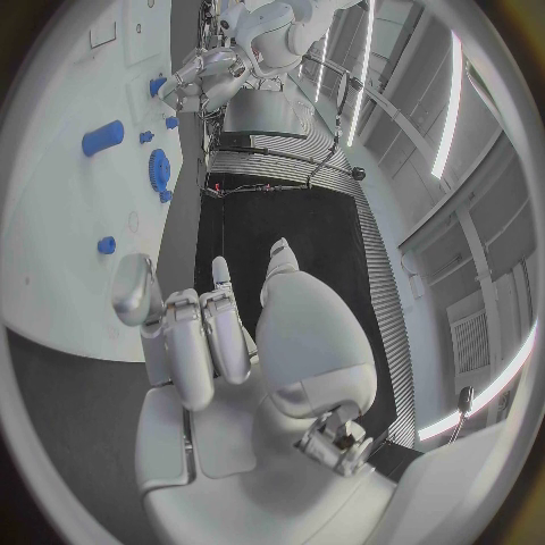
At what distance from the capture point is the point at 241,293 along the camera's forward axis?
35.52 inches

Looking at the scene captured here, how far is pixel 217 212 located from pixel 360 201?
62.39 inches

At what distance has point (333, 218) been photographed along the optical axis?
4.240 ft

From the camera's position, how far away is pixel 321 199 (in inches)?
51.87

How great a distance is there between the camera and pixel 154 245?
236 mm

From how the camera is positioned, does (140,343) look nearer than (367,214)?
Yes

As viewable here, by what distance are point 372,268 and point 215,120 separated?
5.235ft

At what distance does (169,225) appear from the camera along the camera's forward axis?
30.8 cm

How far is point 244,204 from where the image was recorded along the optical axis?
3.502ft

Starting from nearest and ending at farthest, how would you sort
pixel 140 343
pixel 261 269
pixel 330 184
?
pixel 140 343 < pixel 261 269 < pixel 330 184

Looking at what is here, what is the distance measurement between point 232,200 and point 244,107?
0.53m

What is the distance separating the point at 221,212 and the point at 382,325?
1548mm

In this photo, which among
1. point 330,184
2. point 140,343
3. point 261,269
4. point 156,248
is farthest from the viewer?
point 330,184

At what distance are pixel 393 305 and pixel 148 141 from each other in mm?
1876

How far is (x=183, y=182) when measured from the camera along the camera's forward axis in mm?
382

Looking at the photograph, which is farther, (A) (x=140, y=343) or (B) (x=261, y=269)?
(B) (x=261, y=269)

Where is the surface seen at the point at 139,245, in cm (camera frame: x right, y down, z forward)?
(-19.3, -3.3, 18.1)

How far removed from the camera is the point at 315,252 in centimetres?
112.8

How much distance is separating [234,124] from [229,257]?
602 mm

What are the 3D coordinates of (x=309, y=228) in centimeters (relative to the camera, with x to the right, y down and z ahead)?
(33.3, -28.4, 117.1)

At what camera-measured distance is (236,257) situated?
0.95 m

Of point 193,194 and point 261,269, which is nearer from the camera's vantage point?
point 193,194

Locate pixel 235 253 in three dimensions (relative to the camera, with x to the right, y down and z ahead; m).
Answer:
(-0.203, -0.100, 0.958)
